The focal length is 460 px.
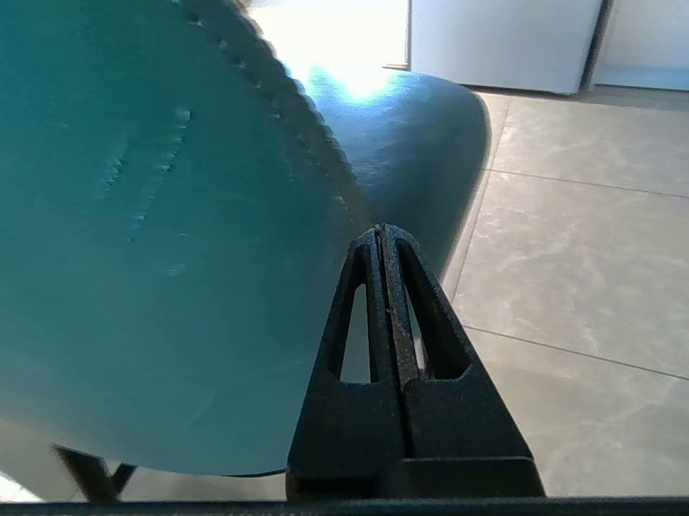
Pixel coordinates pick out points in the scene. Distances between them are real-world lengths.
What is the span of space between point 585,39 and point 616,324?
3.422 feet

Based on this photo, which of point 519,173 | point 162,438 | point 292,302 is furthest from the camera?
point 519,173

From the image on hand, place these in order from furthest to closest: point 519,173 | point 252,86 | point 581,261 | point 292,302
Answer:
1. point 519,173
2. point 581,261
3. point 292,302
4. point 252,86

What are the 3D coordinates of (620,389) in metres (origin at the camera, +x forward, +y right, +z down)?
(0.823, 0.497, 0.238)

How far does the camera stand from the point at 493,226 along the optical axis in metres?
1.178

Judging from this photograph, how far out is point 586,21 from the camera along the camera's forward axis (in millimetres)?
1455

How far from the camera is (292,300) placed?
0.125m

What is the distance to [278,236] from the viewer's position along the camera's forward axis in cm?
10.7

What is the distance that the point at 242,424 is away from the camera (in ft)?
0.572

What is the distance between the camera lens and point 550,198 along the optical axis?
1.240 metres

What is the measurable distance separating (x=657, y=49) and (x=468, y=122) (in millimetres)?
1601

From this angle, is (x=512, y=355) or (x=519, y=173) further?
(x=519, y=173)

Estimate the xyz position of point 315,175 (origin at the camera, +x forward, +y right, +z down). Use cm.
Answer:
(10.2, -0.7, -1.8)

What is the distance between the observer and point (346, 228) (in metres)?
0.120

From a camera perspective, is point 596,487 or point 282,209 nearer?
point 282,209

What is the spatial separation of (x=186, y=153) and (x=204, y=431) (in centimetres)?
12.8

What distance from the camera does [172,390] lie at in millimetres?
149

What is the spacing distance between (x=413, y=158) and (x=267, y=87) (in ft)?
0.796

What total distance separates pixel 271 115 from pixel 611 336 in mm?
1004

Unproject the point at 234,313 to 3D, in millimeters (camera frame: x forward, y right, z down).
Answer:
(122, -29, 15)

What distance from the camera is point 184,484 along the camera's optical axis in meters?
0.751

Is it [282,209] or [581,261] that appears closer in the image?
[282,209]

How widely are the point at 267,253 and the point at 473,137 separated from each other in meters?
0.297
